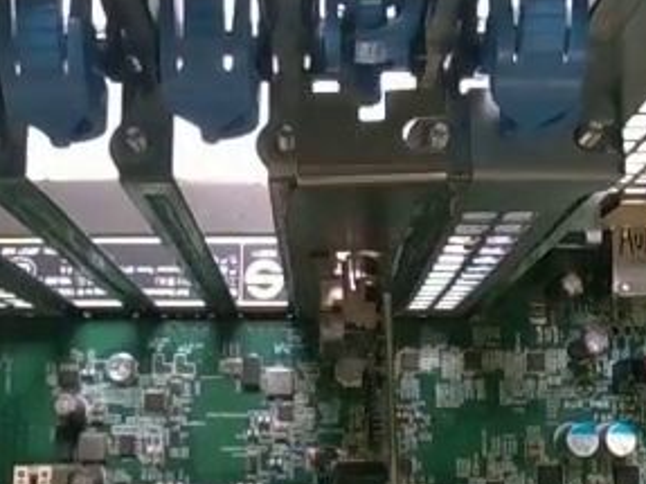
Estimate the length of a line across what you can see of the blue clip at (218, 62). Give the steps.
Physical size ≈ 1.1 cm
Edges: (163, 67), (255, 60)
Size in the image = √((255 − 163)² + (67 − 60)²) = 92 px
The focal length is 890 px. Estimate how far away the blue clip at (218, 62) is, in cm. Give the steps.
Distance = focal length × physical size / size in the image = 890 × 1.1 / 92 = 10.6 cm
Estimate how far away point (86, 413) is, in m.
0.23
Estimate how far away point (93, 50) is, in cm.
11.3
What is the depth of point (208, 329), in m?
0.23
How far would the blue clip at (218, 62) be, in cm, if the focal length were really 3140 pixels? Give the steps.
Distance = focal length × physical size / size in the image = 3140 × 1.1 / 92 = 37.5 cm
